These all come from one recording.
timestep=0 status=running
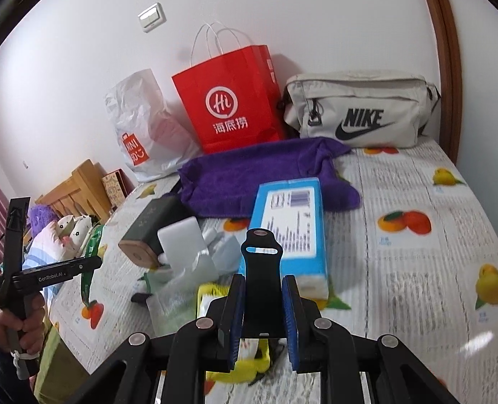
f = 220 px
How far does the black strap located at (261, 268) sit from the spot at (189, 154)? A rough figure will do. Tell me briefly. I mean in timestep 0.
Estimated: 0.56 metres.
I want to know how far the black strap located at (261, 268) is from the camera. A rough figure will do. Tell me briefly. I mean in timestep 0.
About 0.11 metres from the camera.
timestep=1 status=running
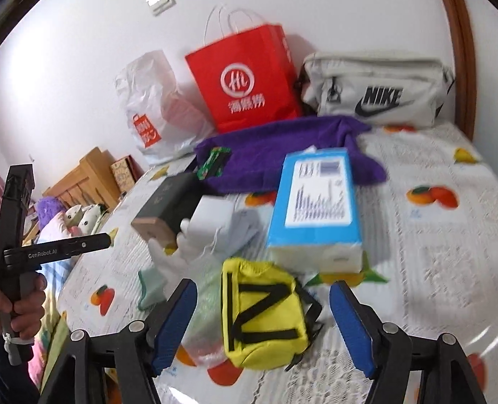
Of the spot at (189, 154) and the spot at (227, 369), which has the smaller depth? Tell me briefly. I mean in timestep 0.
The spot at (227, 369) sits closer.
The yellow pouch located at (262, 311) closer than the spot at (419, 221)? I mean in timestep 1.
Yes
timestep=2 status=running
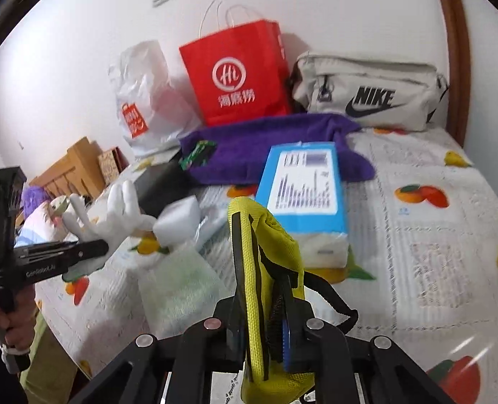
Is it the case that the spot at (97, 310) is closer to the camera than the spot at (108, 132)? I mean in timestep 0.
Yes
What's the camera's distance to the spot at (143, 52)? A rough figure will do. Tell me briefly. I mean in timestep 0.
Roughly 0.56 metres.
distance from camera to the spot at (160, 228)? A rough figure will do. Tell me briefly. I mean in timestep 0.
It's about 0.34 metres away.
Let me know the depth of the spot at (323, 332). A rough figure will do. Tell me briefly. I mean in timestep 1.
0.17 metres, roughly.
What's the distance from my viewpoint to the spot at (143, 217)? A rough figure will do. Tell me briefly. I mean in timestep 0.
It's about 0.37 metres away.
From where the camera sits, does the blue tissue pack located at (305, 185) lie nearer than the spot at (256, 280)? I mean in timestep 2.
No
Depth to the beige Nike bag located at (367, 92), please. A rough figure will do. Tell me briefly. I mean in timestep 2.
Somewhere near 0.38 metres.
